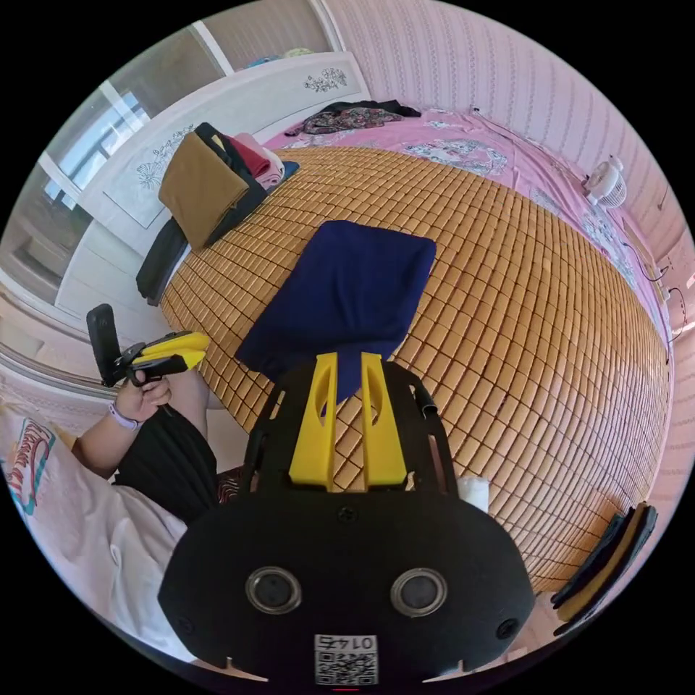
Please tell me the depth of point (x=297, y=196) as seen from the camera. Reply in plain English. It's 16.9 inches away.
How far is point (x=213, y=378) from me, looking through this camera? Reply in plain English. It's about 13.0 inches away.
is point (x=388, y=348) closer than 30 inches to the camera yes
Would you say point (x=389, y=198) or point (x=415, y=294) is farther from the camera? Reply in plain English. Point (x=389, y=198) is the more distant one.
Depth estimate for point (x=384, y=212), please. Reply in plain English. It's about 14.1 inches away.
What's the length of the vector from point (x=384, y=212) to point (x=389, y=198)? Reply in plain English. Estimated: 2.3 inches.
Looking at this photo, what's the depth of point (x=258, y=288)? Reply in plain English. I'd estimate 14.1 inches.
